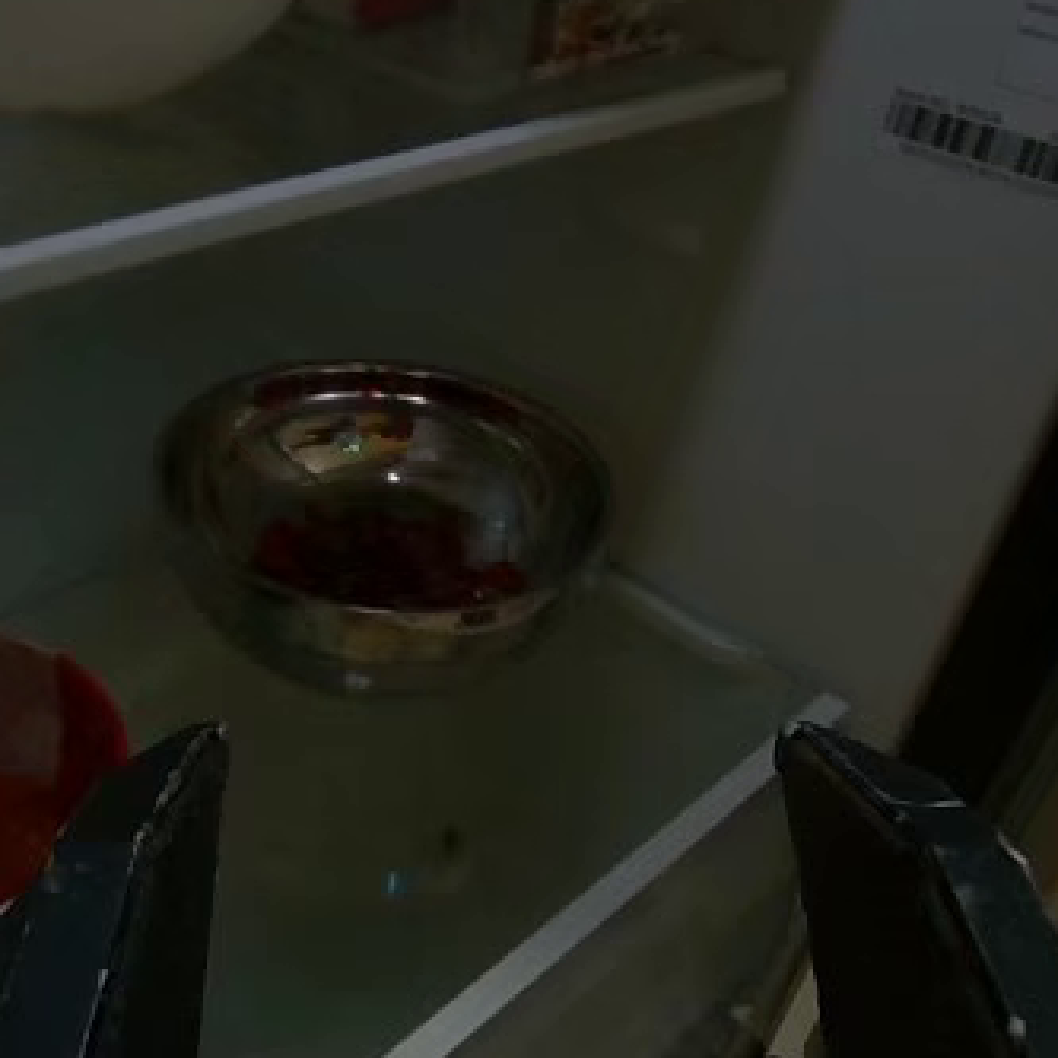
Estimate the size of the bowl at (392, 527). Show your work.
Real size: about 17.6 cm
Endpoints: (173, 527), (605, 527)
Size in the image = 605 - 173 = 432 px
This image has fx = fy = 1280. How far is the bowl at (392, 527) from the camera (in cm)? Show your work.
Depth = focal length * real size / size in the image = 1280 * 17.6 / 432 = 52.1 cm
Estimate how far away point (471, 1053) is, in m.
0.388
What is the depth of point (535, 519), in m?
0.548
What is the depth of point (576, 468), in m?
0.549
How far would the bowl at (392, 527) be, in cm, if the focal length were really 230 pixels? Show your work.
Depth = focal length * real size / size in the image = 230 * 17.6 / 432 = 9.4 cm
